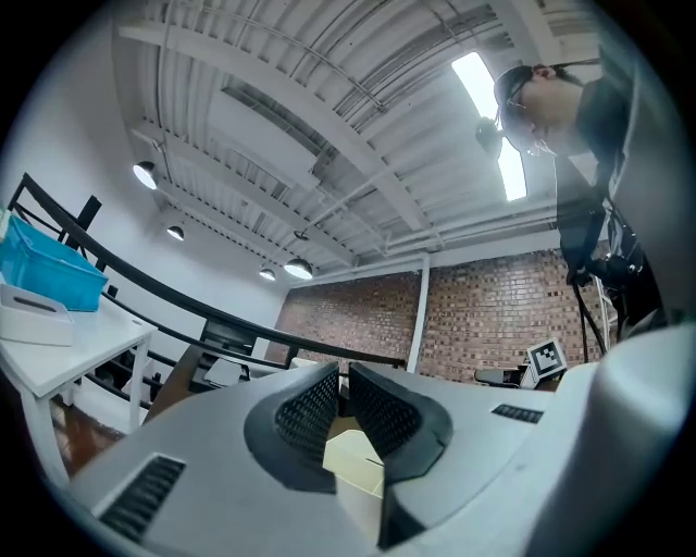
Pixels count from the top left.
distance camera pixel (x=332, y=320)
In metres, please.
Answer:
approx. 3.85 meters
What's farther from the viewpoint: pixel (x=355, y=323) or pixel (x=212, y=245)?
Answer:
pixel (x=212, y=245)
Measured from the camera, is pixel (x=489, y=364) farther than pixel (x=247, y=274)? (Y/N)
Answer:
N
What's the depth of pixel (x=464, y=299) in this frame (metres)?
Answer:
approx. 1.94 meters
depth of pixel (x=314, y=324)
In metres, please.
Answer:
approx. 4.28 meters
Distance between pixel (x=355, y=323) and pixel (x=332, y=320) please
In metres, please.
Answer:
approx. 0.79 meters
